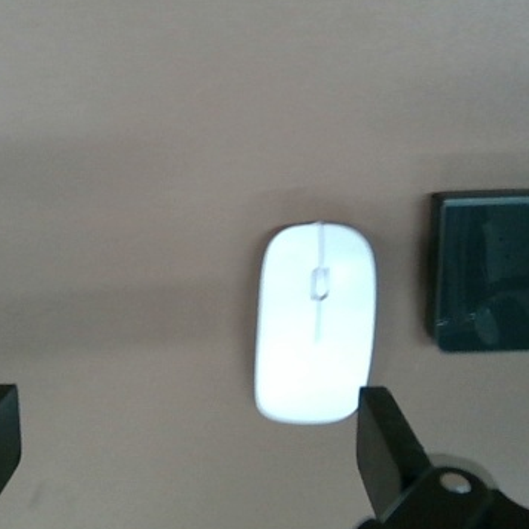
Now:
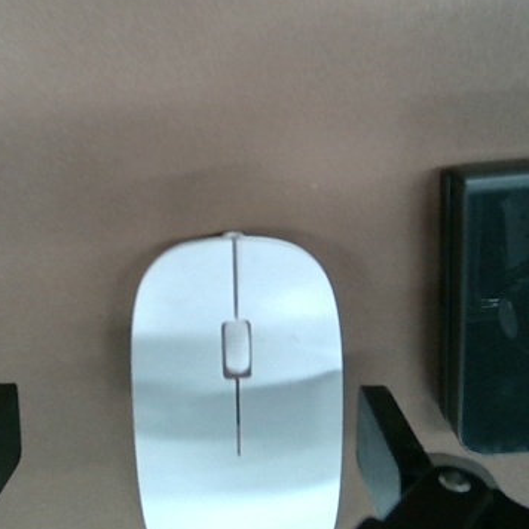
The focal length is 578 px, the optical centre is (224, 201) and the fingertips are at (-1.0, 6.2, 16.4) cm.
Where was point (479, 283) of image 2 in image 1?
[451, 256]
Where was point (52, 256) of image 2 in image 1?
[217, 228]
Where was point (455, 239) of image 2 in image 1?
[438, 232]
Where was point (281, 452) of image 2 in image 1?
[340, 343]
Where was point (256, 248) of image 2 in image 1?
[332, 230]
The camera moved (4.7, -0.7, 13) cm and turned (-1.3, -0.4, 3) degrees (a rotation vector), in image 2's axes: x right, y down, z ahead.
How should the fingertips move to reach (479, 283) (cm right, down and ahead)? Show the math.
In image 1: (451, 256)
Lens distortion: small
With the camera's turn undone = (451, 256) rotated by (1.3, 0.4, -3) degrees = (458, 231)
Disparity in y = 231 - 283 = -52 px
Pixels from centre = 231 - 201 = 30 px
Depth = (focal length * move down - pixels from centre * move ahead) / disparity = (578 * (-0.7) - 30 * 13) / (-52) = (-404.6 - 390) / (-52) = -794.6 / (-52) = 15.3 cm
Right of the camera = (x - centre x) * depth / focal length = (479 - 224) * 15.3 / 578 = 6.8 cm
Down from the camera = (y - centre y) * depth / focal length = (283 - 201) * 15.3 / 578 = 2.2 cm
From the fingertips = (right, down, depth) - fingertips = (6.8, 2.2, 15.3) - (-1.0, 6.2, 16.4) = (7.8, -4.0, -1.1) cm
Between the fingers? no
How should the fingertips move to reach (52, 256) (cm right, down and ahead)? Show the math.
In image 1: (217, 228)
Lens distortion: small
With the camera's turn undone = (217, 228) rotated by (1.3, 0.4, -3) degrees = (222, 215)
Disparity in x = 222 - 52 = 170 px
Pixels from centre = 222 - 224 = -2 px
Depth = (focal length * move right - pixels from centre * move ahead) / disparity = (578 * 4.7 - (-2) * 13) / 170 = (2716.6 - (-26)) / 170 = 2742.6 / 170 = 16.1 cm
Right of the camera = (x - centre x) * depth / focal length = (52 - 224) * 16.1 / 578 = -4.8 cm
Down from the camera = (y - centre y) * depth / focal length = (256 - 201) * 16.1 / 578 = 1.5 cm
From the fingertips = (right, down, depth) - fingertips = (-4.8, 1.5, 16.1) - (-1.0, 6.2, 16.4) = (-3.8, -4.7, -0.3) cm
Between the fingers? no
